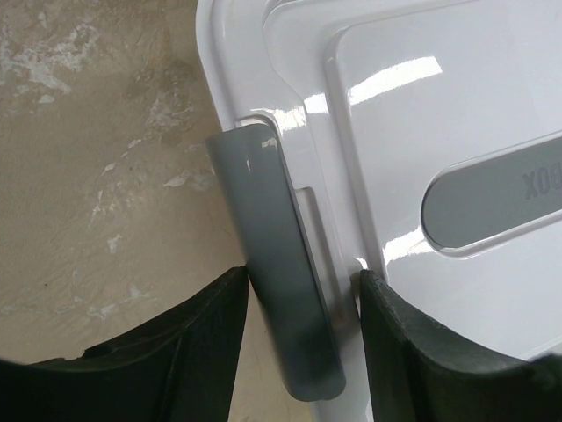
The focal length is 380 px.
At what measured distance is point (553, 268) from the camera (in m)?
0.151

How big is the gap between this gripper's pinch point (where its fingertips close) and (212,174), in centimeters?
14.8

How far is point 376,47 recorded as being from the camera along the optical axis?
12.6 cm

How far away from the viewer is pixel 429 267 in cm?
14.3

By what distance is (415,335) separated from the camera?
7.8 centimetres

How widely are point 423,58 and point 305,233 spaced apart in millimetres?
75

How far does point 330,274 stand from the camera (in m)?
0.136

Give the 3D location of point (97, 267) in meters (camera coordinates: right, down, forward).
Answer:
(-0.124, 0.039, 0.271)

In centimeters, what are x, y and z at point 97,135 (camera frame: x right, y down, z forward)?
(-11.7, -4.9, 25.8)

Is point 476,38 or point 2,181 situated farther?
point 2,181

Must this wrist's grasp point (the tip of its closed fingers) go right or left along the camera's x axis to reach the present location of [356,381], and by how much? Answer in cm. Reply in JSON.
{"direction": "right", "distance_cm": 2.1}

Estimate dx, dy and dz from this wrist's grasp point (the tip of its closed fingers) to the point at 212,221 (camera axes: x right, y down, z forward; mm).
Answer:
(-58, -18, 132)

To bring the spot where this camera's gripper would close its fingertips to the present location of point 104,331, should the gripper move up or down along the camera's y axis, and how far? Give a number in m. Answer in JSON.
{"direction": "down", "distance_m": 0.060}

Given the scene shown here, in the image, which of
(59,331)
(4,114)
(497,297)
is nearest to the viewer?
(497,297)

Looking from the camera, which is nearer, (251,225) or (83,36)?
(251,225)

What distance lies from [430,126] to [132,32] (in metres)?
0.207

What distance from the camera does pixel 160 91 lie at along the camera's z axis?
0.854 ft

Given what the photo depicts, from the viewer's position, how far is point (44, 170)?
256mm

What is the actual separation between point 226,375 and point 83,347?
8.28 inches

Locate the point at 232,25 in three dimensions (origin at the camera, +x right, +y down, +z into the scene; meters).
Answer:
(-0.015, -0.056, 0.117)

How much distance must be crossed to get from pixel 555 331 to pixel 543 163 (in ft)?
0.247

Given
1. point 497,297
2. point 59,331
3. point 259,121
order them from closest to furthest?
point 259,121 → point 497,297 → point 59,331

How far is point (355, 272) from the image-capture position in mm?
139

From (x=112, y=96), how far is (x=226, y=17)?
167 millimetres

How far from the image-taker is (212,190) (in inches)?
10.88

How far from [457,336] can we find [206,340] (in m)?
0.057
